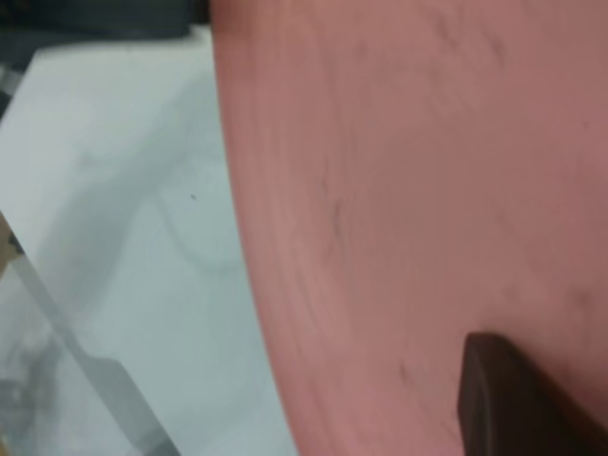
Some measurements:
Please estimate how far the spot at pixel <167, 343> lies from the spot at pixel <95, 440>. Give it in metres. Roughly is fine. Tell me briefly. -> Around 0.10 m, point to point.
What distance separates the spot at pixel <95, 296> from the spot at pixel <115, 300>, in metres? Roughly is fine. Tell me briefly. -> I'd say 0.03 m.
How far apart are the spot at pixel <15, 183> and the spot at pixel <197, 384> in real space, point to point, in metres? Roughly is fine. Tell me briefly. -> 0.42 m or so.
Range to the spot at pixel <115, 300>, in metres? Roughly is fine. Tell me briefly. -> About 0.48 m from the camera.
Tell me how far into the scene the spot at pixel <15, 183> sits, measured from the camera. Give it in metres. Roughly is fine. Tell me briefly. -> 0.68 m, roughly.
Depth estimate for the spot at pixel <95, 296>, please. Give it in metres. Roughly is fine. Tell me briefly. -> Maybe 0.50 m.
Compared with the spot at pixel <95, 440>, is the spot at pixel <596, 349> farther from the camera? (Y/N) -> N
Tell me the distance from the viewpoint to the spot at pixel <167, 343>. Give it in metres. Roughly is fine. Tell me briefly. -> It's about 0.42 m away.
